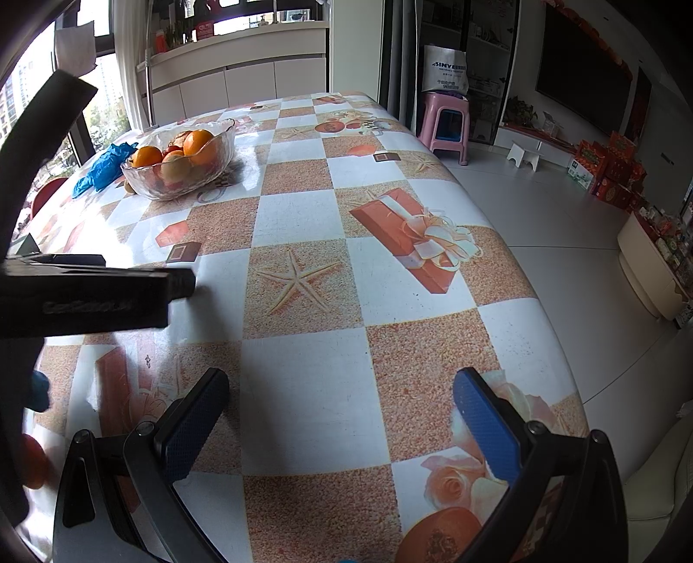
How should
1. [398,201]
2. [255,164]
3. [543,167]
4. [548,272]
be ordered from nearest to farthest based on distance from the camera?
[398,201] < [255,164] < [548,272] < [543,167]

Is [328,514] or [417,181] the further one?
[417,181]

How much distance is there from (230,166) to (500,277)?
269 millimetres

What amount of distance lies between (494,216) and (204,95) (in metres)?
1.73

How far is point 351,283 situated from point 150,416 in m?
0.13

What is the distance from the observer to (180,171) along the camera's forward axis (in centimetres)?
17.9

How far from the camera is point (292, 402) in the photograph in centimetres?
10.7

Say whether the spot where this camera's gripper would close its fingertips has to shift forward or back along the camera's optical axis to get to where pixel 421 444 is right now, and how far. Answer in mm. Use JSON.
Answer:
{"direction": "back", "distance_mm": 36}

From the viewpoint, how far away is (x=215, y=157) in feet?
0.65

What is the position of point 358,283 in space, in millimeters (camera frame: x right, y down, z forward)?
(10, -7, 144)

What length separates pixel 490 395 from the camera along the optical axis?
82mm

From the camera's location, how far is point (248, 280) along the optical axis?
0.15m

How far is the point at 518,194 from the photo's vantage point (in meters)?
1.33

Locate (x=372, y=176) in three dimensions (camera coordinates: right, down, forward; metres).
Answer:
(0.028, -0.104, 0.214)

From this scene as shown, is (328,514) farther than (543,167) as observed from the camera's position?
No

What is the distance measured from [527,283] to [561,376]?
0.07 metres

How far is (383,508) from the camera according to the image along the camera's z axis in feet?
0.26

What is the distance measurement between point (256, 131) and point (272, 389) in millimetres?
356

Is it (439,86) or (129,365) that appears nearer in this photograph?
(129,365)

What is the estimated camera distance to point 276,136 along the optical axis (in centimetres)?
29.5

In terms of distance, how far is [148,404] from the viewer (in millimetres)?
100

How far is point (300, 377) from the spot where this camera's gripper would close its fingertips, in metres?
0.02

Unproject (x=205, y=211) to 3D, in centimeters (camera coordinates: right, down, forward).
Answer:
(-11.1, -7.0, 19.3)

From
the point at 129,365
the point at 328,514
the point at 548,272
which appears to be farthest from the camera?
the point at 548,272

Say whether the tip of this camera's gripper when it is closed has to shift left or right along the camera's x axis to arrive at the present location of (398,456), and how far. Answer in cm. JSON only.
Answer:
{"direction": "right", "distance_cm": 2.2}

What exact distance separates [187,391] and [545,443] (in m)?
0.14

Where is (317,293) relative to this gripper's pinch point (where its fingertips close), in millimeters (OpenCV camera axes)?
(-13, -38, 12)
